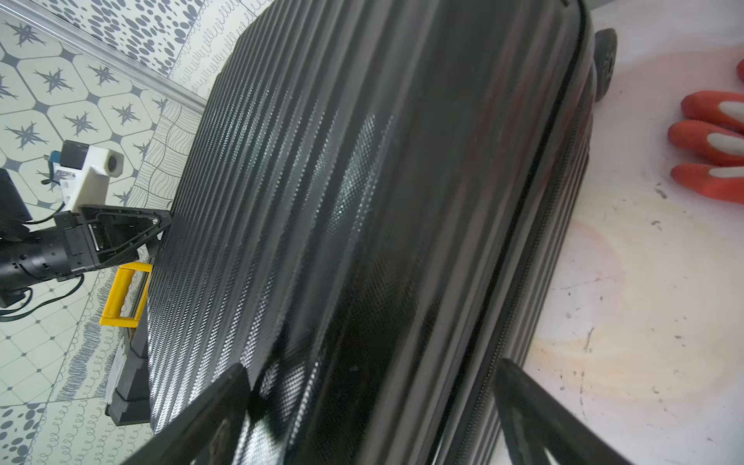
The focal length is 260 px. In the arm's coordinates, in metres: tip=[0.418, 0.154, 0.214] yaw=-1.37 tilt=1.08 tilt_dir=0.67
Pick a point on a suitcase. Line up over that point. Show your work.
Suitcase: at (386, 165)
Going straight down, the gripper lands at: (369, 377)
Offset right in the image ≈ 0.032 m
Offset up in the image ≈ 0.056 m
Image right, in the arm's axes = (cos(yaw), sin(yaw)) = (cos(-1.37), sin(-1.37)) = (0.199, -0.980)
Image up, in the arm's axes = (-sin(yaw), cos(yaw)) = (0.980, 0.199)
Move = offset right × image right + offset up × image up = 0.032 × (0.199, -0.980) + 0.056 × (0.980, 0.199) = (0.061, -0.020) m
New position = tip + move = (0.418, 0.154) + (0.061, -0.020) = (0.479, 0.134) m
Distance to move = √(0.061² + (-0.020)²) = 0.064 m
Lined up before the move (within 0.02 m)? 0.064 ≥ 0.02, so no
